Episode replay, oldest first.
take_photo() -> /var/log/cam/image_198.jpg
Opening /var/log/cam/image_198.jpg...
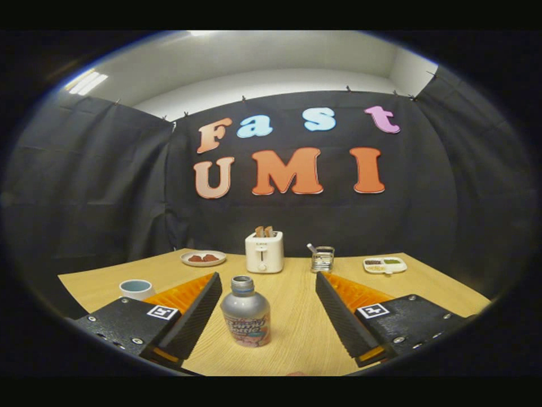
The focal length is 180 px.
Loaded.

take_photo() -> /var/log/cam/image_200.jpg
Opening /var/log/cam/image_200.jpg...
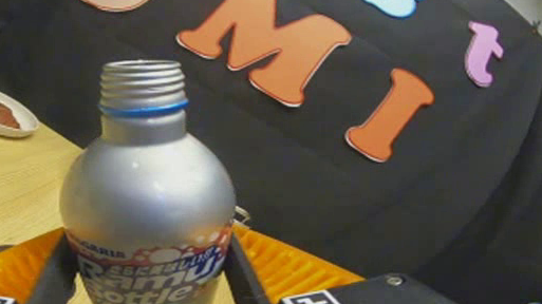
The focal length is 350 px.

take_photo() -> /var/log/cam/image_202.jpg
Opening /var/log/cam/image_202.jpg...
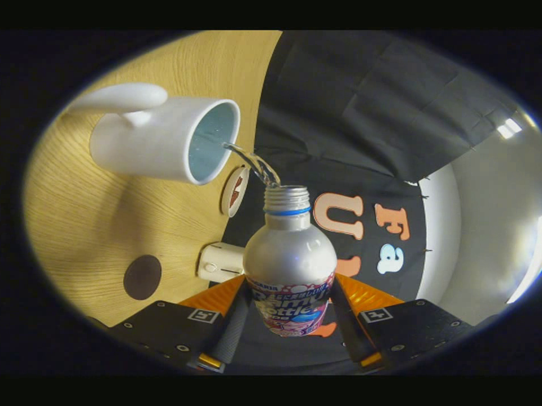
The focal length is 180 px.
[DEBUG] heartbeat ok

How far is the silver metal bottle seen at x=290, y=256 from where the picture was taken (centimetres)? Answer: ~10.1 centimeters.
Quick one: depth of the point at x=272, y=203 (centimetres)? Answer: ~10.8 centimeters.
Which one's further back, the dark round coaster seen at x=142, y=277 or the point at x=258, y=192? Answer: The point at x=258, y=192.
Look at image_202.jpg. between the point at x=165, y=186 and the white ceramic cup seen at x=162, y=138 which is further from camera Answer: The point at x=165, y=186.
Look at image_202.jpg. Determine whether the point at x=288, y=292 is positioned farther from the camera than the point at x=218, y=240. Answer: No.
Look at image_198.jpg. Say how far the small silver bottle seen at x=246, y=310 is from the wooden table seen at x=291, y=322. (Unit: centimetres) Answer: ~17.6 centimeters.
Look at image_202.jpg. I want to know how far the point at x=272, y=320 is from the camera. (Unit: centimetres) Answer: ~11.6 centimeters.
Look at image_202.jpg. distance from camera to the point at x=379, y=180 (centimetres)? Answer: ~97.4 centimeters.
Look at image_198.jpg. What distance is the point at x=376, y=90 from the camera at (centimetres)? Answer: ~90.7 centimeters.
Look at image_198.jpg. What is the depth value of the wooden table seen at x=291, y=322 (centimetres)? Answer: ~30.1 centimeters.
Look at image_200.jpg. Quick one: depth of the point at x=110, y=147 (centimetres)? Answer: ~10.3 centimeters.
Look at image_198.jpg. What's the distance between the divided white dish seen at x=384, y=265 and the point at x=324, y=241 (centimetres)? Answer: ~34.3 centimeters.
